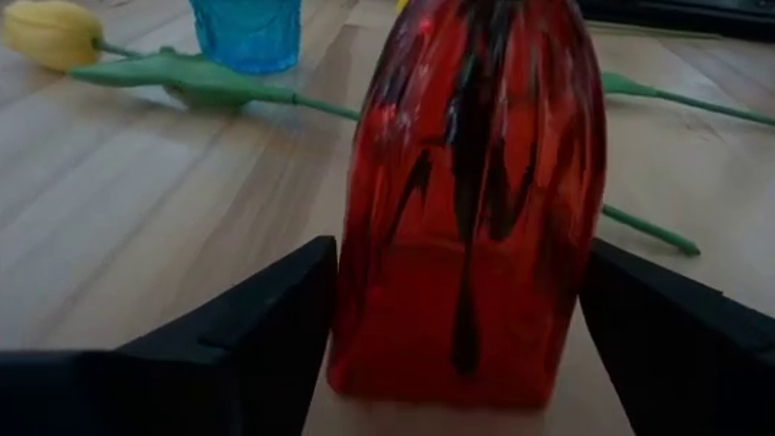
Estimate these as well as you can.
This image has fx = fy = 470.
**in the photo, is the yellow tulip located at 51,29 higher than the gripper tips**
yep

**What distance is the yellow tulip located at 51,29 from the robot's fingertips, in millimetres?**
241

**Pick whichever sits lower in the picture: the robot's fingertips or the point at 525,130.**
the robot's fingertips

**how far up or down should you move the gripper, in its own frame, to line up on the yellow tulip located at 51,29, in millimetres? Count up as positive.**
48

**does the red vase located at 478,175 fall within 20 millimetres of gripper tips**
nope

